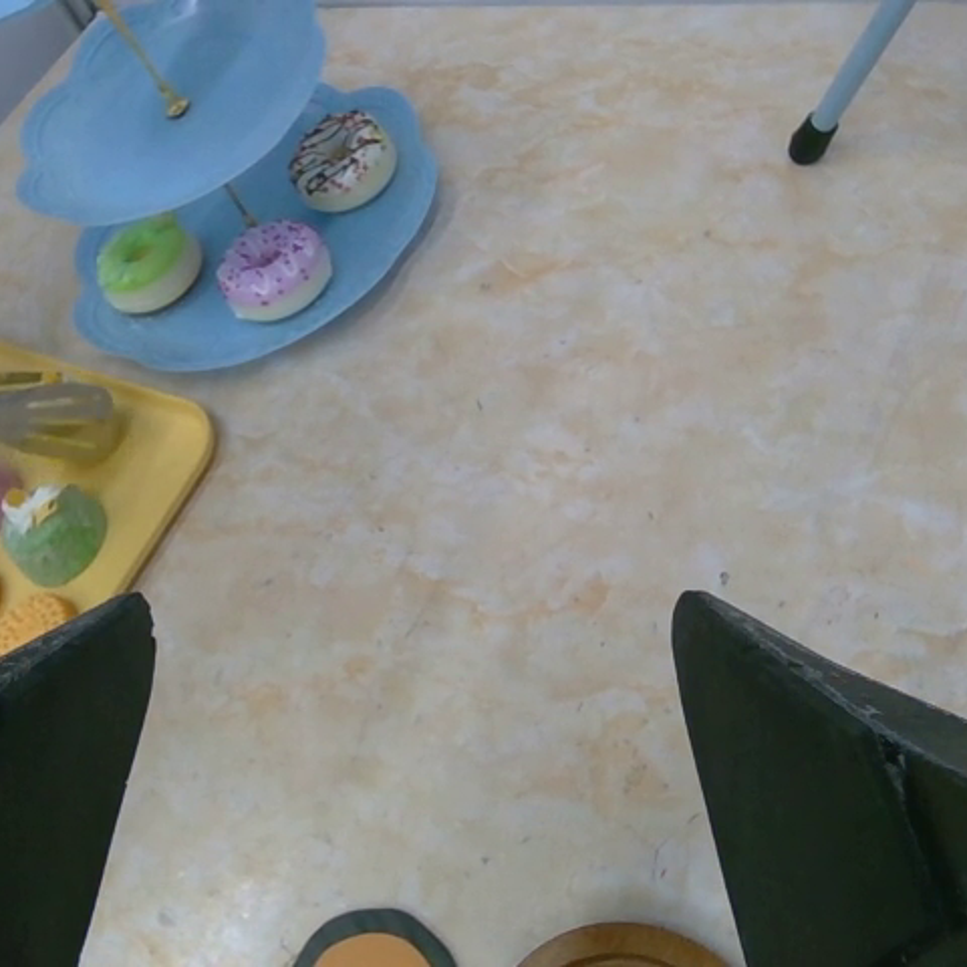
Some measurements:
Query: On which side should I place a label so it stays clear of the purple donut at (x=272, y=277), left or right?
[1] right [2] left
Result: 1
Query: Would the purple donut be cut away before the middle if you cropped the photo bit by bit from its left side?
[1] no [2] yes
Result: 2
